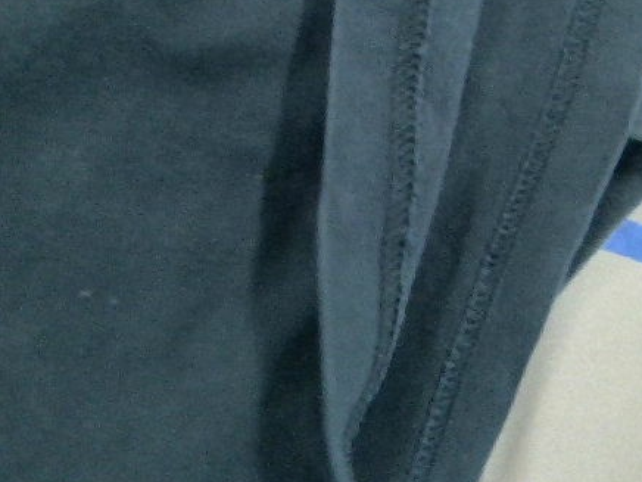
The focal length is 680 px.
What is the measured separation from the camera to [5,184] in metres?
0.147

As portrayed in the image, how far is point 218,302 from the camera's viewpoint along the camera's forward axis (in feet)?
0.518

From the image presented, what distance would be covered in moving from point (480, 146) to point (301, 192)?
44 mm

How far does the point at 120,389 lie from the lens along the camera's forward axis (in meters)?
0.154

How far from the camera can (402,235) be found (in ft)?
0.504

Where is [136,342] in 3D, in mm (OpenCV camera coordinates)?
(-40, 22, 155)

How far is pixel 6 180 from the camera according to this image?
147mm

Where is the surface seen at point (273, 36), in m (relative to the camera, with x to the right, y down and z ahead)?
(-0.011, -0.046, 0.153)

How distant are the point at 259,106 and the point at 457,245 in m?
0.056

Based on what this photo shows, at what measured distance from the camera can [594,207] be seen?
15.7 cm

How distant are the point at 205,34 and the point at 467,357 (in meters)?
0.095

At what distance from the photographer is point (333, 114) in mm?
152

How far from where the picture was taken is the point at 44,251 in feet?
0.494

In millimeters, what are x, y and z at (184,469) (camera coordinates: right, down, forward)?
(-30, 51, 157)

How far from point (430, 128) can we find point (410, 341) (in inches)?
1.97

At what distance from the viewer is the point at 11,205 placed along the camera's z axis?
148 mm

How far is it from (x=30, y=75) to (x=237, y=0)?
0.046 m

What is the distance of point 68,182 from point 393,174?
0.230 feet
